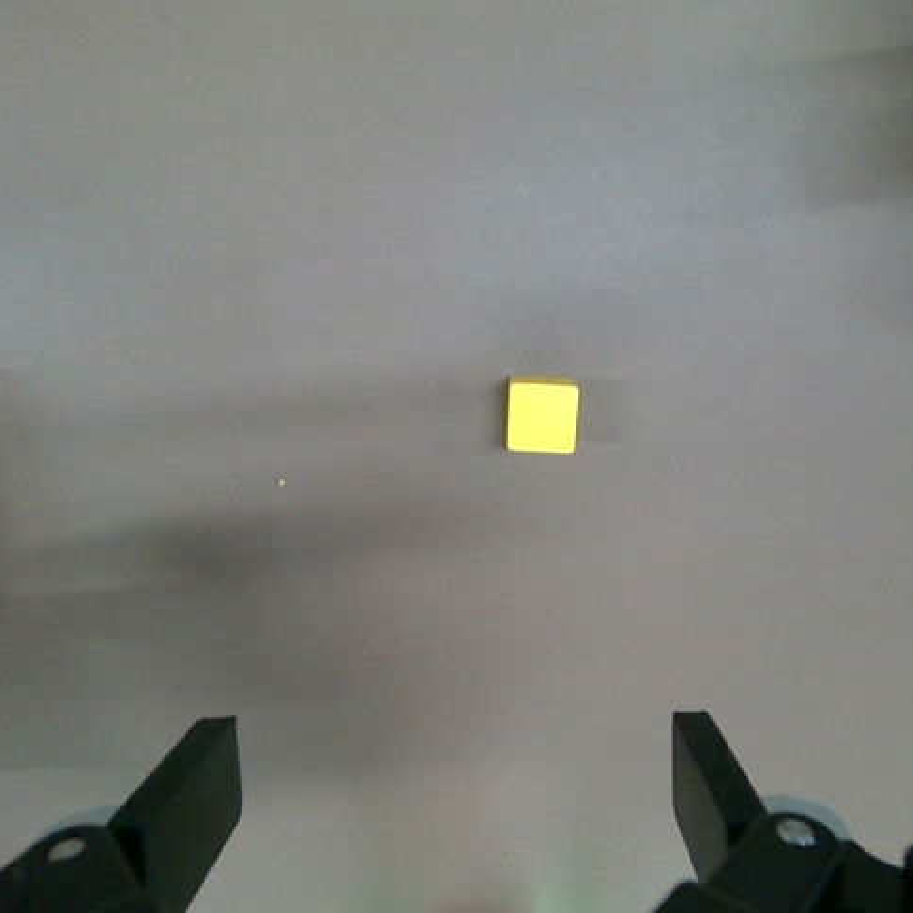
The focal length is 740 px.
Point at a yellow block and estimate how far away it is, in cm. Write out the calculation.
Position in the image: (544, 404)
Edge pixels: (540, 450), (544, 378)
Size in pixels = √((544 - 540)² + (450 - 378)²) = 72 px
Real size ≈ 5.1 cm
Distance from the camera = focal length · real size / size in pixels = 740 · 5.1 / 72 = 52.4 cm
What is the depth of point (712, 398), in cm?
57.1
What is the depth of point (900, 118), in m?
0.529
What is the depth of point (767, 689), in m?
0.624
